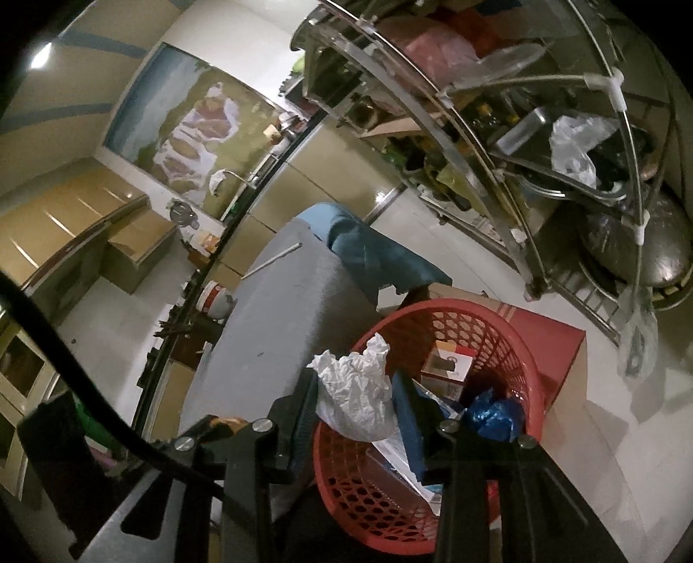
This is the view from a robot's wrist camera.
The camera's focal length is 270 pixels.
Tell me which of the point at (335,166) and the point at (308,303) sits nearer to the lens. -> the point at (308,303)
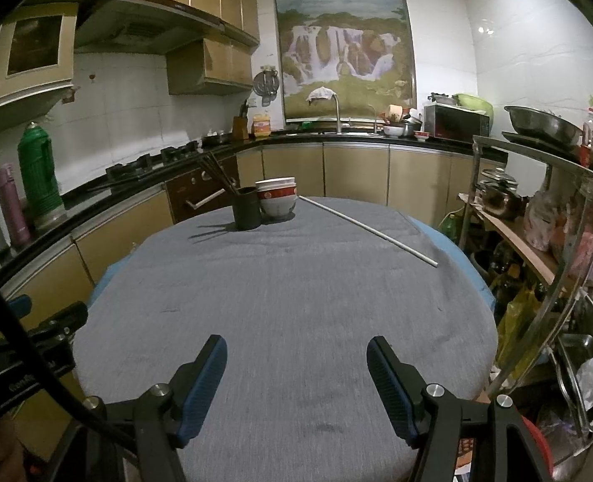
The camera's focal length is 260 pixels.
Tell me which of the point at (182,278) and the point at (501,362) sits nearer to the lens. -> the point at (182,278)
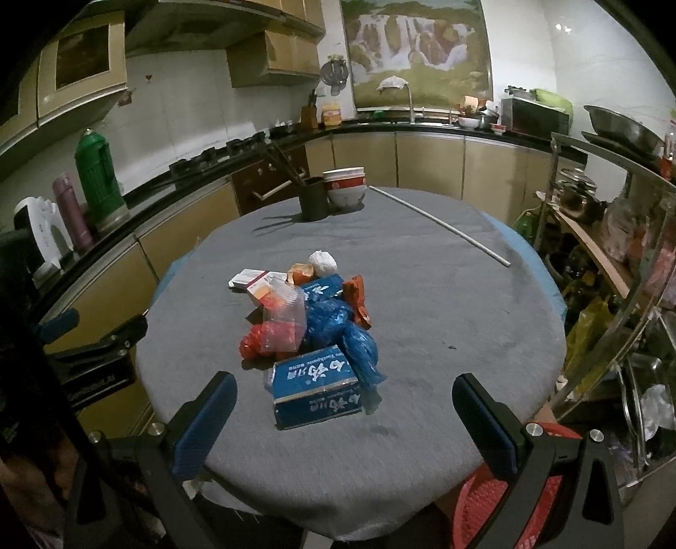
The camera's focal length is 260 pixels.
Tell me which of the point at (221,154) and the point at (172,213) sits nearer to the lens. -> the point at (172,213)
